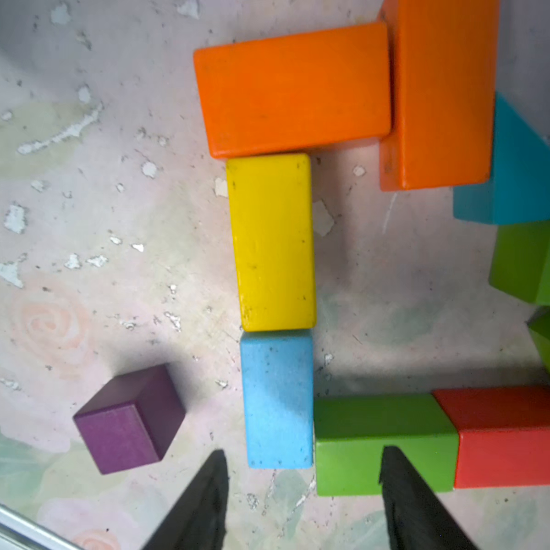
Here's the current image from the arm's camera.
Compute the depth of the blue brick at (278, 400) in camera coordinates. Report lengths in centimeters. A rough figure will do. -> It's roughly 12 centimeters from the lens.
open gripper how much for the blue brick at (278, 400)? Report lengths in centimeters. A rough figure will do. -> Maybe 3 centimeters.
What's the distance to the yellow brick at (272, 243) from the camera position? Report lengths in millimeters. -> The depth is 108 millimeters.
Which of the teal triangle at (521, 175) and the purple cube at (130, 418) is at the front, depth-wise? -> The teal triangle is closest.
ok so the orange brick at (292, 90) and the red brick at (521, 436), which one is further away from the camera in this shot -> That's the red brick.
